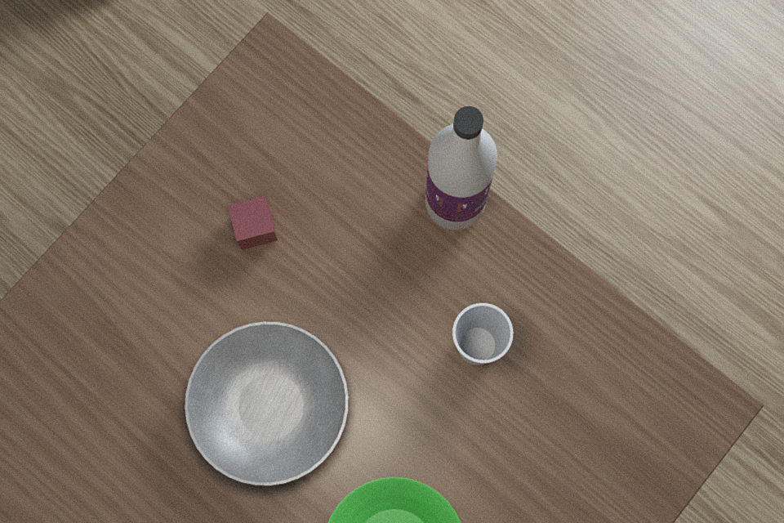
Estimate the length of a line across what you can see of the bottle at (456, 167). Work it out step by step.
Physical size ≈ 7.2 cm
Endpoints: (428, 165), (494, 170)
Size in the image = √((494 - 428)² + (170 - 165)²) = 66 px
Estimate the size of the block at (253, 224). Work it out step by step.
Physical size ≈ 5.8 cm
Endpoints: (247, 200), (258, 245)
Size in the image = √((258 - 247)² + (245 - 200)²) = 46 px
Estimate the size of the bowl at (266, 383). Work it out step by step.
Physical size ≈ 19.1 cm
Endpoints: (266, 322), (266, 485)
Size in the image = 485 - 322 = 163 px
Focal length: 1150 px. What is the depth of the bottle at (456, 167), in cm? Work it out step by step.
Distance = focal length × physical size / size in the image = 1150 × 7.2 / 66 = 125.5 cm
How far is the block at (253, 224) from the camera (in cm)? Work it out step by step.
Distance = focal length × physical size / size in the image = 1150 × 5.8 / 46 = 145.0 cm
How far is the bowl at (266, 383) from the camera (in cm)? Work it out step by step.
Distance = focal length × physical size / size in the image = 1150 × 19.1 / 163 = 134.8 cm
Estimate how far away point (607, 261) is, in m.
2.17
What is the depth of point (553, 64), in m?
2.26
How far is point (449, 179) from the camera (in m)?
1.26
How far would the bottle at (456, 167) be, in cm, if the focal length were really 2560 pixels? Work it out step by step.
Distance = focal length × physical size / size in the image = 2560 × 7.2 / 66 = 279.3 cm
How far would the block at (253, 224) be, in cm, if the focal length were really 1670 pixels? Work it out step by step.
Distance = focal length × physical size / size in the image = 1670 × 5.8 / 46 = 210.6 cm
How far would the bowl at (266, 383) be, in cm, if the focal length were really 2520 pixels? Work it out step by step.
Distance = focal length × physical size / size in the image = 2520 × 19.1 / 163 = 295.3 cm
